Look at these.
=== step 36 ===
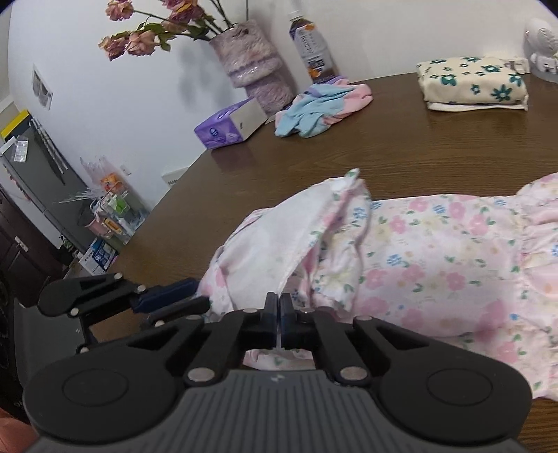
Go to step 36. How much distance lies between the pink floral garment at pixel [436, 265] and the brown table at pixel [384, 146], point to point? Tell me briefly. Roughly 19.0 cm.
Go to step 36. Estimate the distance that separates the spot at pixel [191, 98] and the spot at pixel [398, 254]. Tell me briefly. approx 89.3 cm
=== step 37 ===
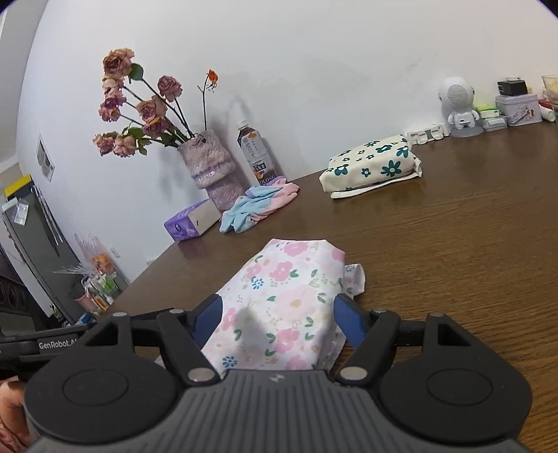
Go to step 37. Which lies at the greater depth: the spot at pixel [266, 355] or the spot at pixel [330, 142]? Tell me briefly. The spot at pixel [330, 142], by depth.
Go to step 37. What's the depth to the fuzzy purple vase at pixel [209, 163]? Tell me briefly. Looks like 69.7 cm.
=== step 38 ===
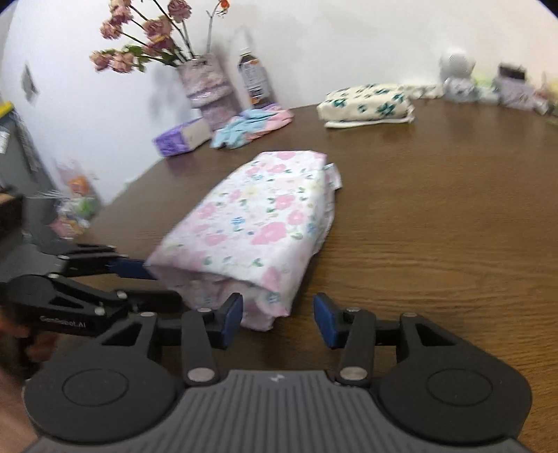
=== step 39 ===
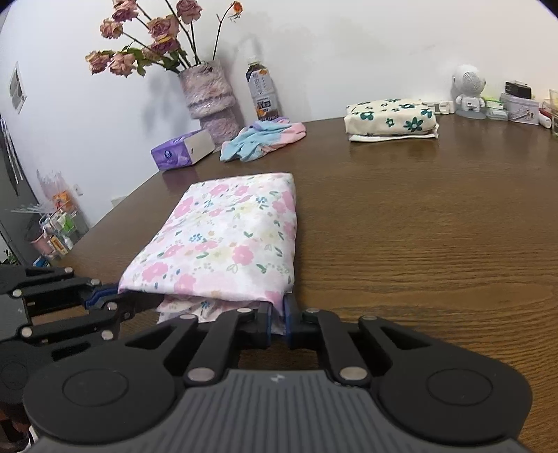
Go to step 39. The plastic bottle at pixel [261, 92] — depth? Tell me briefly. That's 59.8 cm.
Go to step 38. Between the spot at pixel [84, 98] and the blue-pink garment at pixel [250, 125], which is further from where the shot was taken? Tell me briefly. The spot at pixel [84, 98], it's more distant.
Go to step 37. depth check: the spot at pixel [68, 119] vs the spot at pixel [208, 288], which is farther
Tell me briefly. I think the spot at pixel [68, 119].
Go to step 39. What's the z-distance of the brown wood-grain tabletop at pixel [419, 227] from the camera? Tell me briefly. Approximately 21.7 cm.
